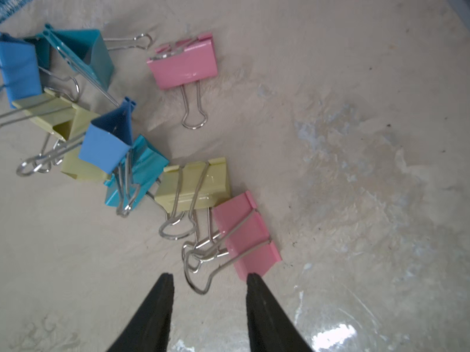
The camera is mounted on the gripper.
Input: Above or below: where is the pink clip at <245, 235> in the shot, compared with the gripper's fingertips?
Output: above
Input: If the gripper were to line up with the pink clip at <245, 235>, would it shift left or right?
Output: right
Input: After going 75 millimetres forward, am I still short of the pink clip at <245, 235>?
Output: no
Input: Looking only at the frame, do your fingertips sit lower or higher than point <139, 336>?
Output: higher
